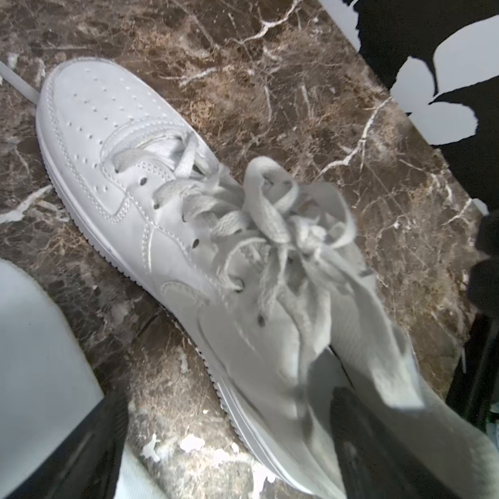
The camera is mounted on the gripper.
**Sideways and up-down adjustment to point the claw at the white shoe seen at (208, 248)?
[A] left 0.8 centimetres and up 2.7 centimetres
[B] left 0.8 centimetres and down 2.7 centimetres**
[A]

**if the hand moves 13 centimetres straight ahead, does it still fall short of the white shoe seen at (208, 248)
[A] No
[B] Yes**
[A]

